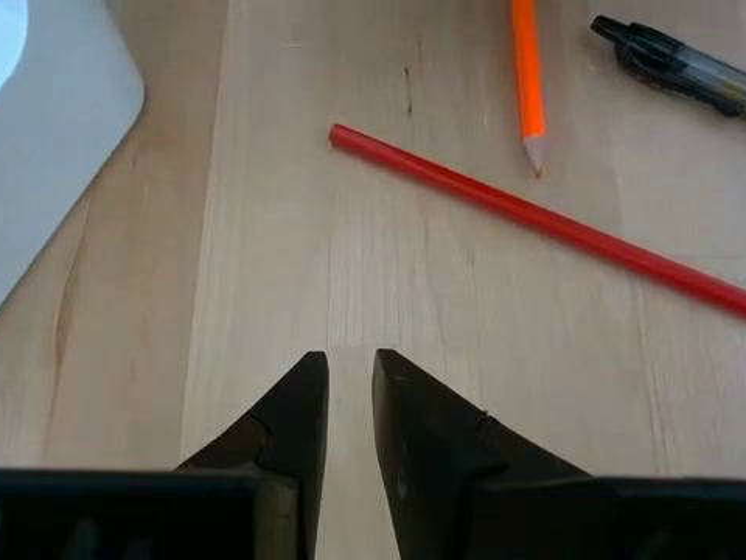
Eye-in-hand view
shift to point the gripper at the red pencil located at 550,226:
0.068 m right and 0.019 m up
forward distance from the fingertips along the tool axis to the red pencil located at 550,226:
0.061 m
